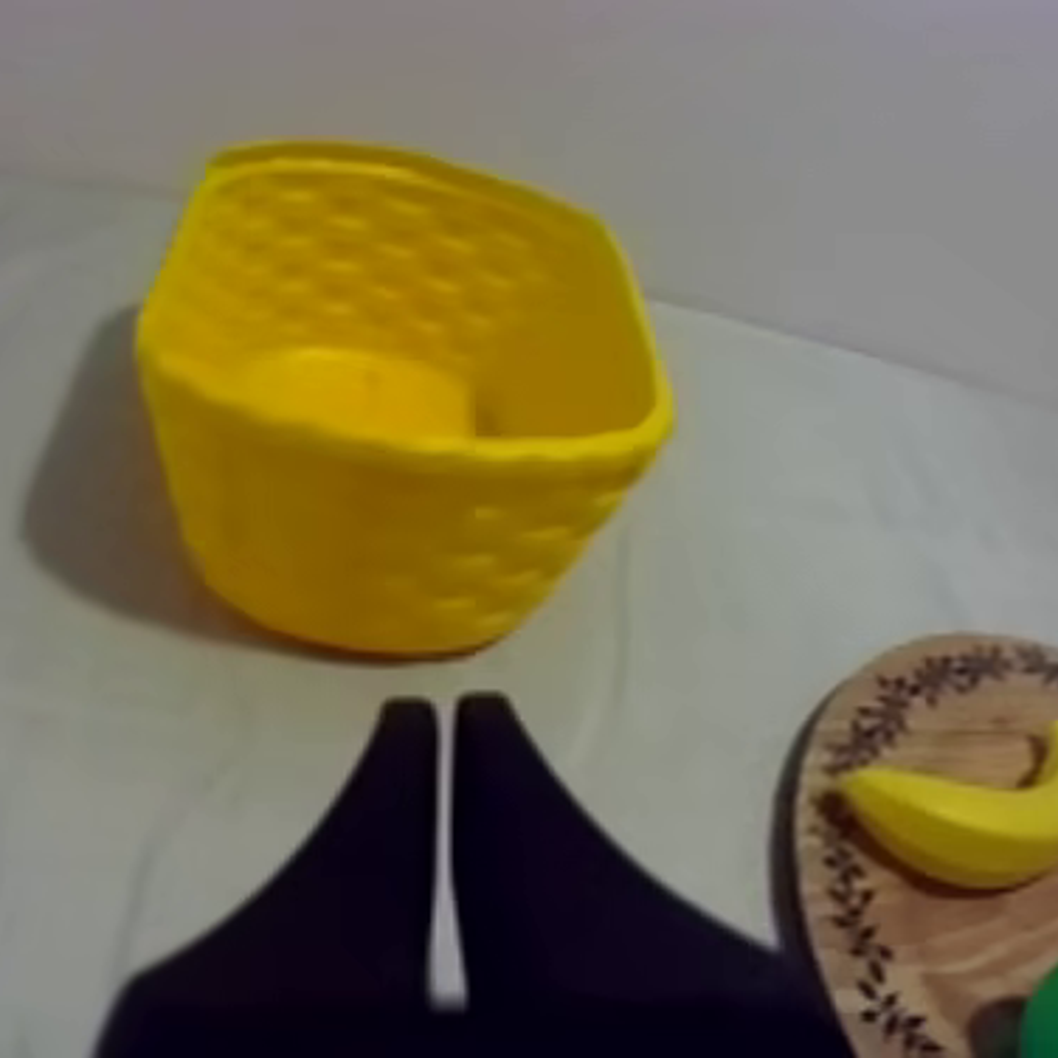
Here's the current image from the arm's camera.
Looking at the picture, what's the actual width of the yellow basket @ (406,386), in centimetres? 17.5 centimetres.
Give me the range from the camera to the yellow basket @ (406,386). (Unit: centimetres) 54.9 centimetres.
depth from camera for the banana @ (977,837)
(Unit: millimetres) 363 millimetres.
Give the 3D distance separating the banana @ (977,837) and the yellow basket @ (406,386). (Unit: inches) 13.5 inches.
